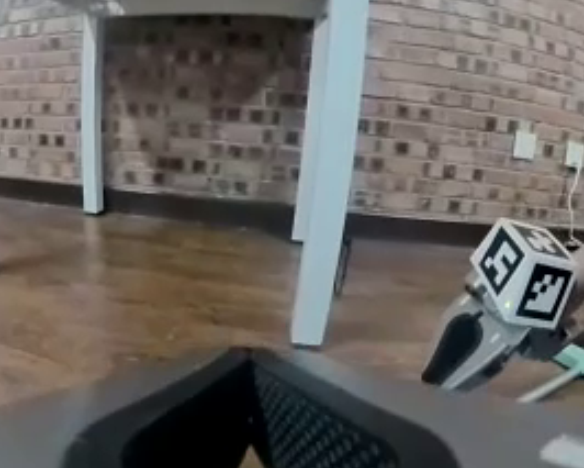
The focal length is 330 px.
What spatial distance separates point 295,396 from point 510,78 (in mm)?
1296

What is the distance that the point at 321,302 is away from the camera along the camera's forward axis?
542mm

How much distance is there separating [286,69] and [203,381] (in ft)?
3.353

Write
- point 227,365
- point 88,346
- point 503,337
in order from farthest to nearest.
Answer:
point 88,346 → point 503,337 → point 227,365

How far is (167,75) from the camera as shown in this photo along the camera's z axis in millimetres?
937

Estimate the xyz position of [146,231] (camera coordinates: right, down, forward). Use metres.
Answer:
(-0.451, 0.001, 0.966)

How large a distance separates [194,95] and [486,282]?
959mm

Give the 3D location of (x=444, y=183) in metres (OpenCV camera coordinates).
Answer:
(0.523, -0.161, 1.089)

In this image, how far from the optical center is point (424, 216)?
112.4 cm

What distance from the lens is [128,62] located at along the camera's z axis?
91.4 cm

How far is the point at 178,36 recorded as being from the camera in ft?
2.937

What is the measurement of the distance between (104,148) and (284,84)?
26.08 inches

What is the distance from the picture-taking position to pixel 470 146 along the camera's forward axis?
3.444 feet

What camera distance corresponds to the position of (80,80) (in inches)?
36.41

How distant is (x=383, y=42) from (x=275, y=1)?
37.6 centimetres

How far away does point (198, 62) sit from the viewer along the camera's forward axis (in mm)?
929

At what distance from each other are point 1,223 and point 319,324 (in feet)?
3.377

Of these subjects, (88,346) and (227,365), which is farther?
(88,346)

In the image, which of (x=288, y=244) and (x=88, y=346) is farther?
(x=288, y=244)

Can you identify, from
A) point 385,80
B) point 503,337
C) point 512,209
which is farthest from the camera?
point 512,209

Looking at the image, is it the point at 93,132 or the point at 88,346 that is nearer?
the point at 88,346

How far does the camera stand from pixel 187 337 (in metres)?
0.549

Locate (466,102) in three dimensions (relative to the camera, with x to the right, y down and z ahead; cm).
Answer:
(59.3, -41.9, 100.1)
